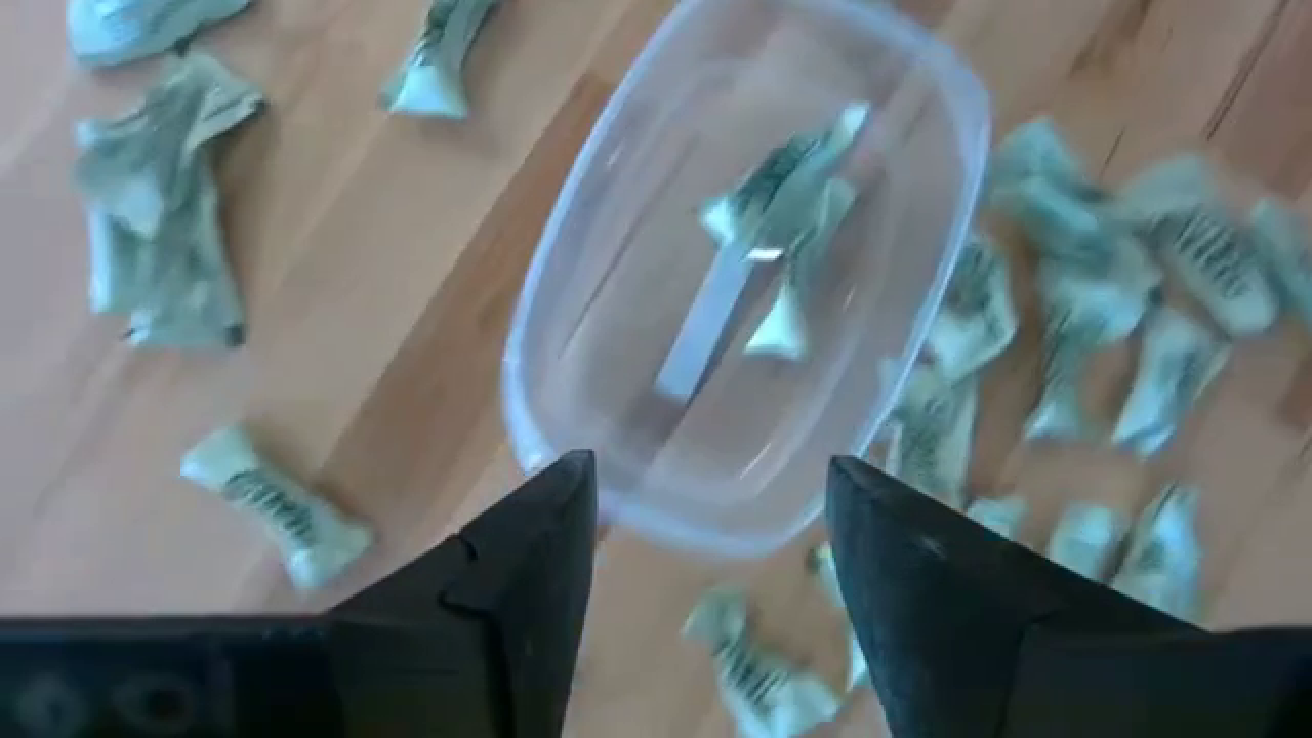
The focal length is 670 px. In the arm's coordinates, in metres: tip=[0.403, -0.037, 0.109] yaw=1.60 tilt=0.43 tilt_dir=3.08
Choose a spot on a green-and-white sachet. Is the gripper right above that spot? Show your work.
Green-and-white sachet: pixel (780, 195)
Going straight down, the gripper lands at: (680, 462)
Error right in the image ≈ 0.033 m
Error up in the image ≈ 0.086 m
Image right, in the arm's axes = (cos(yaw), sin(yaw)) = (cos(1.60), sin(1.60)) = (-0.029, 1.000)
Image up, in the arm's axes = (-sin(yaw), cos(yaw)) = (-1.000, -0.029)
Move = error right · image right + error up · image up = 0.033 · (-0.029, 1.000) + 0.086 · (-1.000, -0.029) = (-0.087, 0.031) m
New position = tip + move = (0.403, -0.037) + (-0.087, 0.031) = (0.316, -0.006) m
Distance to move = √((-0.087)² + 0.031²) = 0.092 m
Lined up (within 0.02 m)? 0.092 ≥ 0.02, so no
